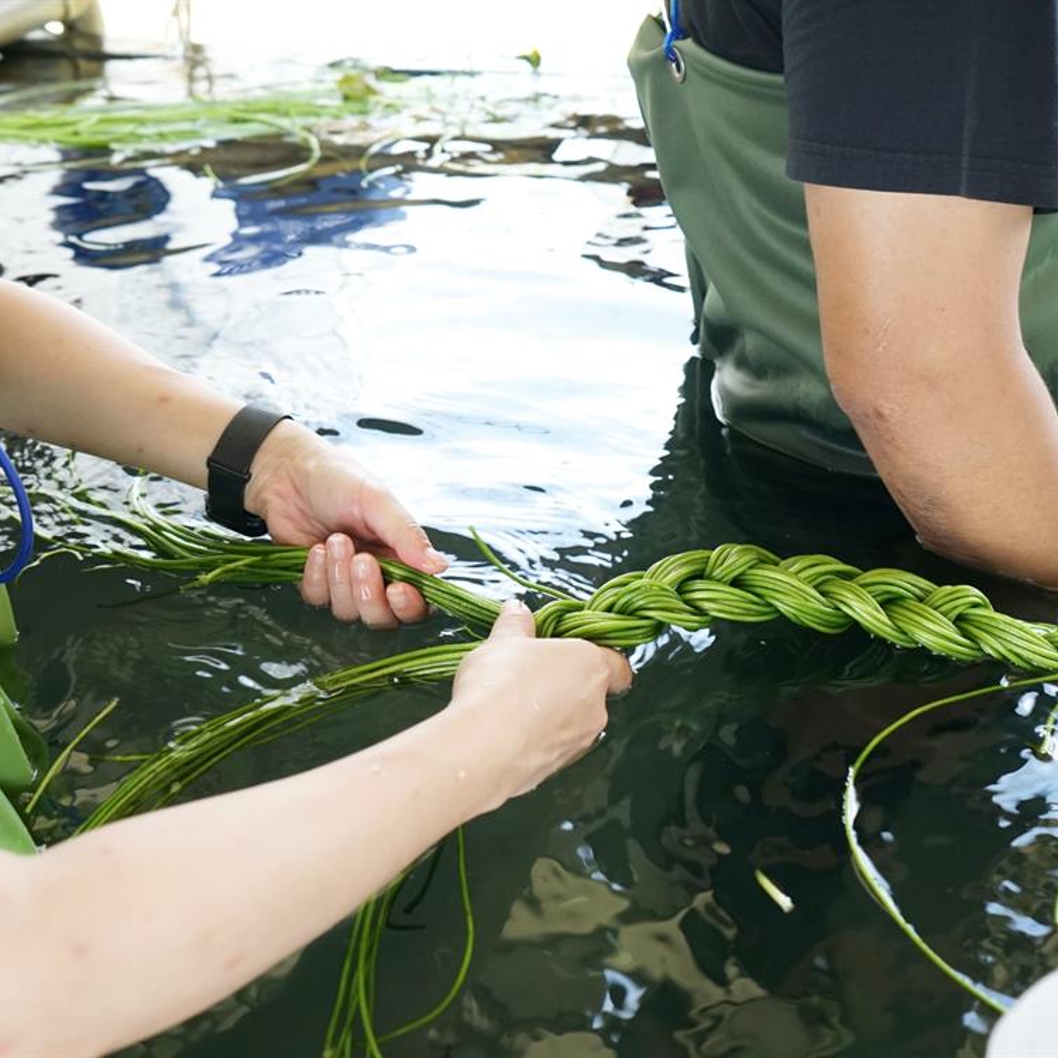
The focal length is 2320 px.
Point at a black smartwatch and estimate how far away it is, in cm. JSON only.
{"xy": [237, 469], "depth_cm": 117.0}
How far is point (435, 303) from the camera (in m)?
1.61
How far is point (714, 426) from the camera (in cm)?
140.7
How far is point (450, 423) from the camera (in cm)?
141.4
